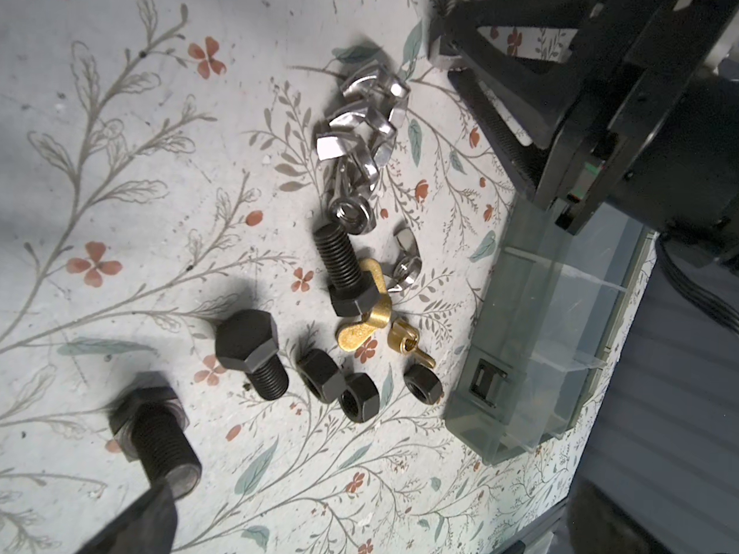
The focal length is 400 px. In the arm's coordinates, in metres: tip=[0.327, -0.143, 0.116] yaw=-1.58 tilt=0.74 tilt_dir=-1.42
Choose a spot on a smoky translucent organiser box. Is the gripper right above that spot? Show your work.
Smoky translucent organiser box: at (526, 341)
Where the gripper would land: (214, 354)
Offset right in the picture ≈ 0.203 m
Offset up in the picture ≈ -0.057 m, ignoring height (the point only appears above the landing spot because of the viewpoint)
Picture right, in the arm's axes = (cos(yaw), sin(yaw)) = (cos(-1.58), sin(-1.58)) = (-0.009, -1.000)
Picture up, in the arm's axes = (-sin(yaw), cos(yaw)) = (1.000, -0.009)
Move = offset right · picture right + offset up · picture up = 0.203 · (-0.009, -1.000) + (-0.057) · (1.000, -0.009) = (-0.059, -0.202) m
Target = tip + move = (0.327, -0.143) + (-0.059, -0.202) = (0.268, -0.345) m
Distance to move = √((-0.059)² + (-0.202)²) = 0.210 m
Lined up (within 0.02 m)? 0.210 ≥ 0.02, so no
